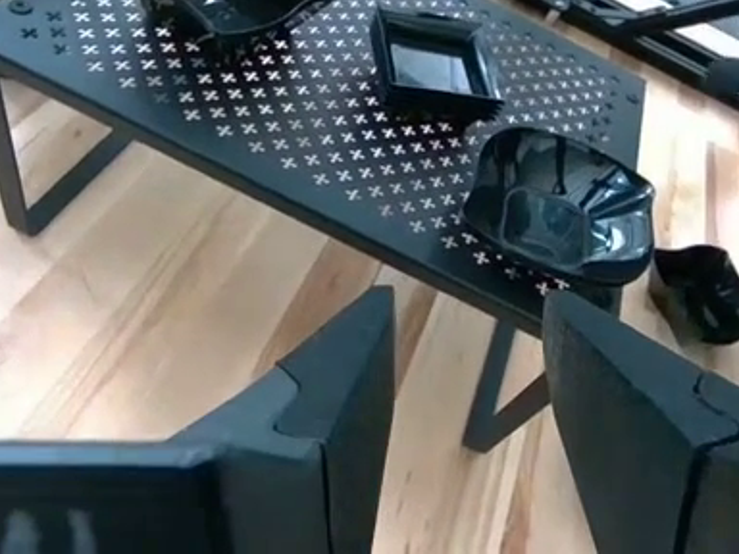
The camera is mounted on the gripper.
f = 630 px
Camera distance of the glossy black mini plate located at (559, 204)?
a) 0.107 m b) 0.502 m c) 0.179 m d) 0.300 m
d
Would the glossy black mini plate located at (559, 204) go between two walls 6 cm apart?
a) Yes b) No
b
